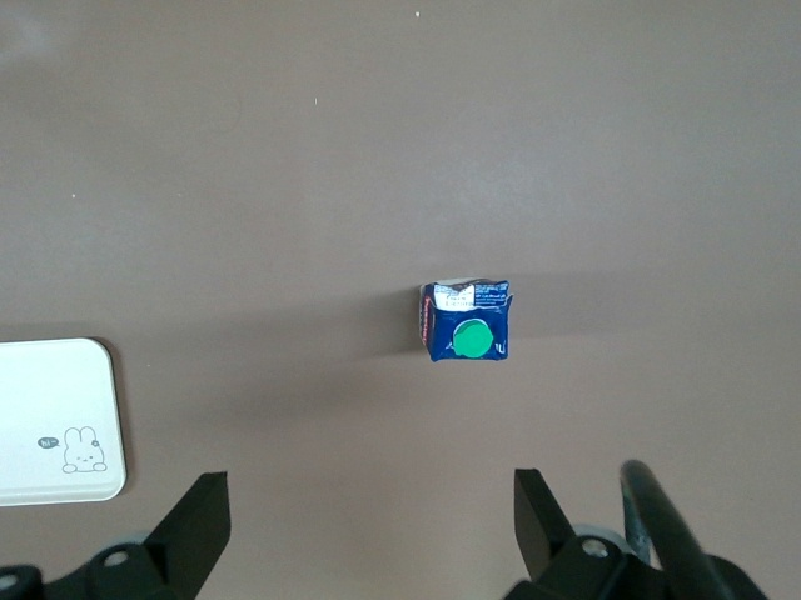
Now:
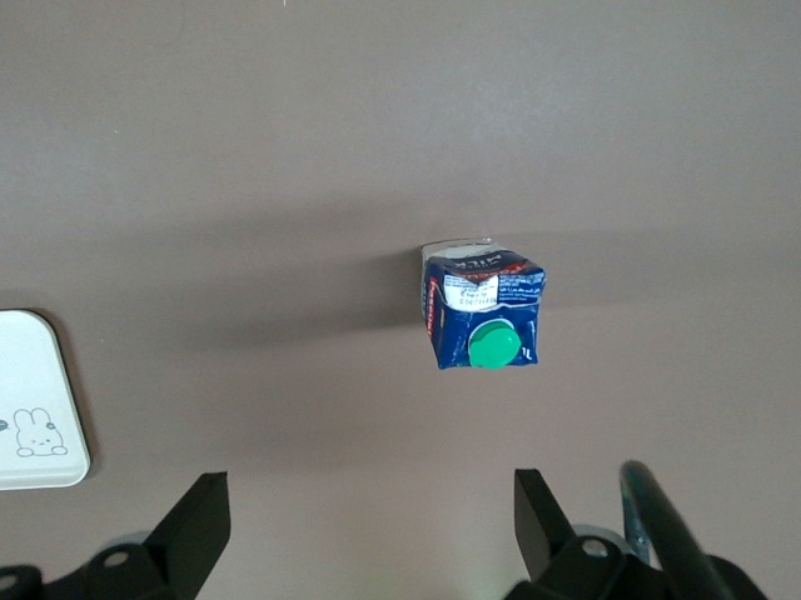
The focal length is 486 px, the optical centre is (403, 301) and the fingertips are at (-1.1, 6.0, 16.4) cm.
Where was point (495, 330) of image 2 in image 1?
[473, 326]
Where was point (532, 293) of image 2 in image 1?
[499, 298]
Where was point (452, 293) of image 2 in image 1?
[440, 297]
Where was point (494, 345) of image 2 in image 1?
[473, 338]
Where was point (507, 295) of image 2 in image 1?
[481, 300]
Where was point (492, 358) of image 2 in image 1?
[472, 348]
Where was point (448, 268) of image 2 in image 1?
[438, 285]
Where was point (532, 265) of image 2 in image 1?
[501, 281]
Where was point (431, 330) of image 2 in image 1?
[426, 336]
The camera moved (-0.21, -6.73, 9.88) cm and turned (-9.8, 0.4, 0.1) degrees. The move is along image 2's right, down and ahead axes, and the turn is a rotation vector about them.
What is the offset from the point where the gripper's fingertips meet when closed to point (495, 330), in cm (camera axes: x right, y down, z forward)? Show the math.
In image 1: (473, 326)
Lens distortion: small
Corrected for the turn = (473, 326) rotated by (9.8, -0.4, -0.1) degrees = (470, 242)
Parallax in y = 242 - 330 = -88 px
Pixels from centre = 242 - 301 = -59 px
Depth = (focal length × move down - pixels from centre × move ahead) / parallax = (486 × (-6.73) - (-59) × 9.88) / (-88) = (-3270.78 - (-582.92)) / (-88) = -2687.86 / (-88) = 30.5 cm
Right of the camera = (x - centre x) × depth / focal length = (495 - 403) × 30.5 / 486 = 5.8 cm
Down from the camera = (y - centre y) × depth / focal length = (330 - 301) × 30.5 / 486 = 1.8 cm
Offset = (right, down, depth) - fingertips = (5.8, 1.8, 30.5) - (-1.1, 6.0, 16.4) = (6.9, -4.2, 14.1) cm
If I closed now, would that point be between the fingertips? no
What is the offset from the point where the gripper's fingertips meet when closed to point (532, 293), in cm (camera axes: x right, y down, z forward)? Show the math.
In image 1: (499, 298)
Lens distortion: small
Corrected for the turn = (499, 298) rotated by (9.8, -0.4, -0.1) degrees = (497, 214)
Parallax in y = 214 - 293 = -79 px
Pixels from centre = 214 - 301 = -87 px
Depth = (focal length × move down - pixels from centre × move ahead) / parallax = (486 × (-6.73) - (-87) × 9.88) / (-79) = (-3270.78 - (-859.56)) / (-79) = -2411.22 / (-79) = 30.5 cm
Right of the camera = (x - centre x) × depth / focal length = (532 - 403) × 30.5 / 486 = 8.1 cm
Down from the camera = (y - centre y) × depth / focal length = (293 - 301) × 30.5 / 486 = -0.5 cm
Offset = (right, down, depth) - fingertips = (8.1, -0.5, 30.5) - (-1.1, 6.0, 16.4) = (9.2, -6.5, 14.1) cm
If I closed now, would that point be between the fingertips? no
